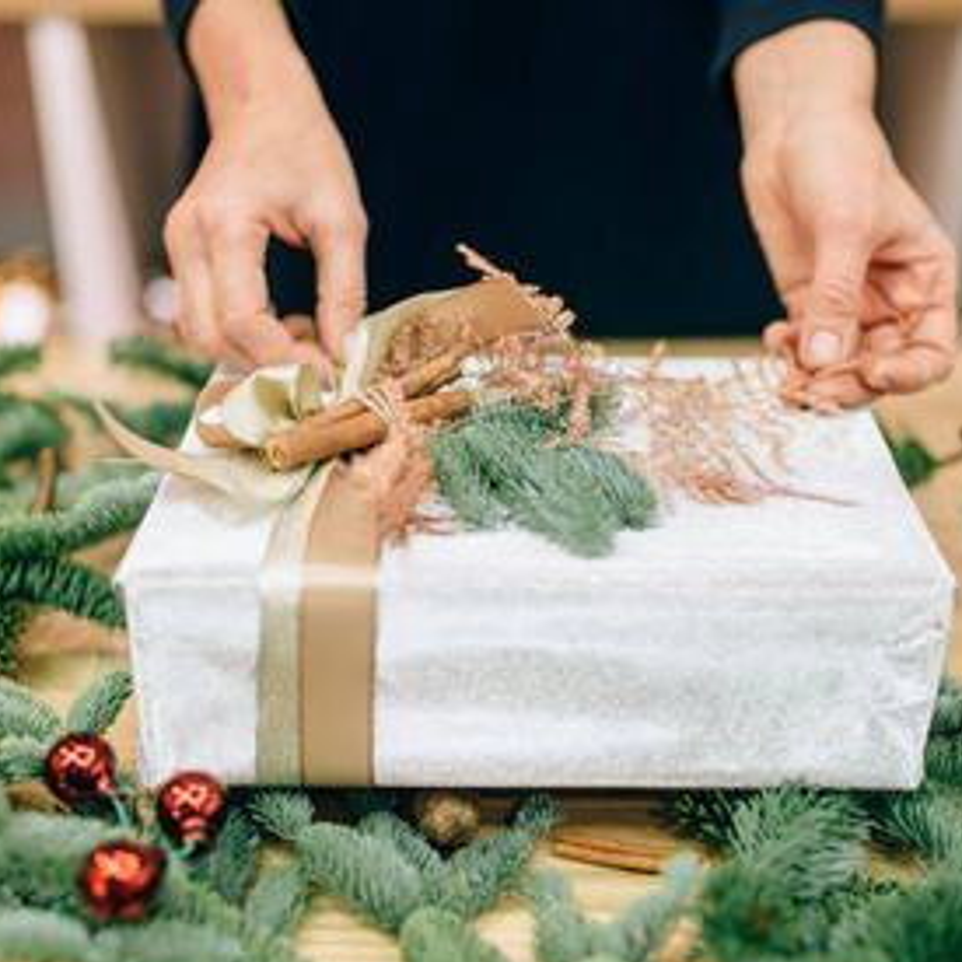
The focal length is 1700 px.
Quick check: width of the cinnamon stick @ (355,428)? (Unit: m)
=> About 0.012 m.
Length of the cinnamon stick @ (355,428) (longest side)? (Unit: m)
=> About 0.080 m.
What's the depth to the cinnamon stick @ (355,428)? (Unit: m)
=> About 0.635 m.
